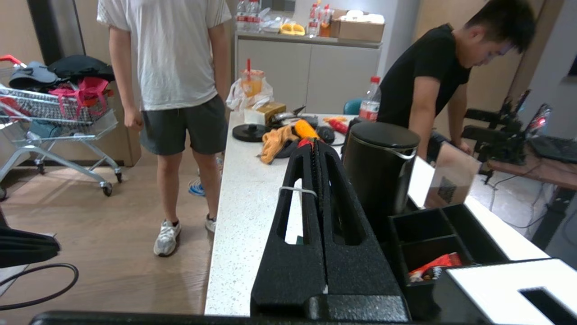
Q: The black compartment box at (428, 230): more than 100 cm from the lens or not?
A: No.
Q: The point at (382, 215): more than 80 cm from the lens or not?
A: No.
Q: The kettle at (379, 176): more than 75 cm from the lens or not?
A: No.
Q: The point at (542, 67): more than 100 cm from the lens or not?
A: Yes.
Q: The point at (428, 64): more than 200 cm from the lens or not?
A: No.
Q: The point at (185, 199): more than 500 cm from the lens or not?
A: No.
